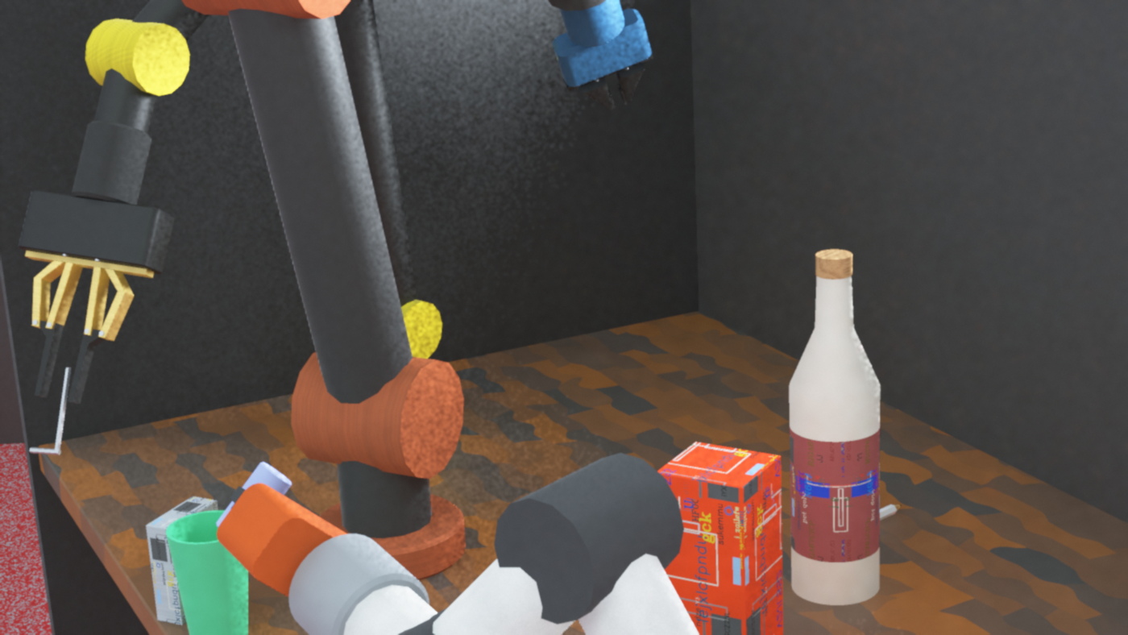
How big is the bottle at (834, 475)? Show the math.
Physical span ≈ 30.7 cm
Opposite edges: (834, 250), (834, 604)
Span in pixels = 604 - 250 = 354 px
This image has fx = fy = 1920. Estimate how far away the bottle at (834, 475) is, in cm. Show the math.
Depth = focal length × physical span / span in pixels = 1920 × 30.7 / 354 = 166.5 cm
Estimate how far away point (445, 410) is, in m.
1.73
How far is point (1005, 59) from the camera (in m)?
1.81
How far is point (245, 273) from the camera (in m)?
2.15
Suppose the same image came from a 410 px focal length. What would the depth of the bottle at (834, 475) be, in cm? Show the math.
Depth = focal length × physical span / span in pixels = 410 × 30.7 / 354 = 35.6 cm
